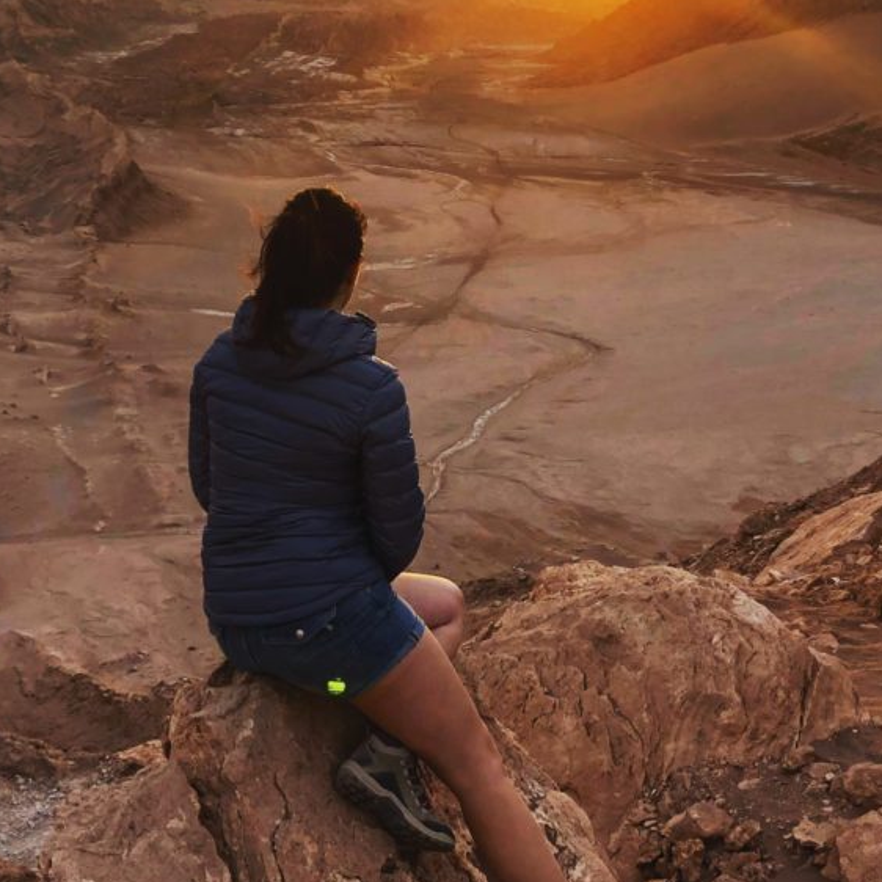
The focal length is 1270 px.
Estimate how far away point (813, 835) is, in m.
3.803
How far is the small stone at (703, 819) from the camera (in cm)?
395.7
